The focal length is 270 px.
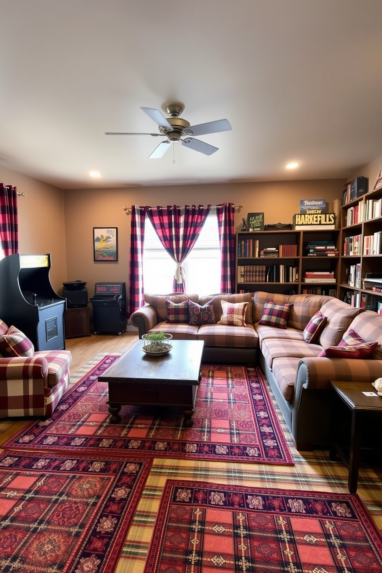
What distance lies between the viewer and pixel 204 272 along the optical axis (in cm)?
486

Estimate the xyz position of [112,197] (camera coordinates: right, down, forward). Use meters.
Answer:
(-1.41, -1.61, 4.86)

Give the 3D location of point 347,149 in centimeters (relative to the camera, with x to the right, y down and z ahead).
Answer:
(180, -158, 311)

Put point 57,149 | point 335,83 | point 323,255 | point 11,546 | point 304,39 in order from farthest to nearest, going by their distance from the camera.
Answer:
point 323,255, point 57,149, point 335,83, point 304,39, point 11,546

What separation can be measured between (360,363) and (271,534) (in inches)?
44.0

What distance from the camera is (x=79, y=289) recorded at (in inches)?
187

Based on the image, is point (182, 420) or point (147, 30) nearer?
point (147, 30)

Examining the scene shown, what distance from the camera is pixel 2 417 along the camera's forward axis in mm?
2275

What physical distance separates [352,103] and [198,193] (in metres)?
2.75

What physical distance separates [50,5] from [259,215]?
352 cm

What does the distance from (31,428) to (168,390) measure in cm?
116

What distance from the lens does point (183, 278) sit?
4.77 m

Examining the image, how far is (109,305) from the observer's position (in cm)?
469

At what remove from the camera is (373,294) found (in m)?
3.29

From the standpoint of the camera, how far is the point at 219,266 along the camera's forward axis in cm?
480

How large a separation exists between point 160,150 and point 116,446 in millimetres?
2553

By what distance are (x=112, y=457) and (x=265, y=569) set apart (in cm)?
110

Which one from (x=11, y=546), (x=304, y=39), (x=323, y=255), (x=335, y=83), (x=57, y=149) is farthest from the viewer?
(x=323, y=255)

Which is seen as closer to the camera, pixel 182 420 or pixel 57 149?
pixel 182 420

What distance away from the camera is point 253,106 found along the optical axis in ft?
7.28

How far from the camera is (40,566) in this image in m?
1.19

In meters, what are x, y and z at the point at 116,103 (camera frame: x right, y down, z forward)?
(-0.60, -1.47, 2.17)

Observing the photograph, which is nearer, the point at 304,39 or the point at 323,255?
the point at 304,39
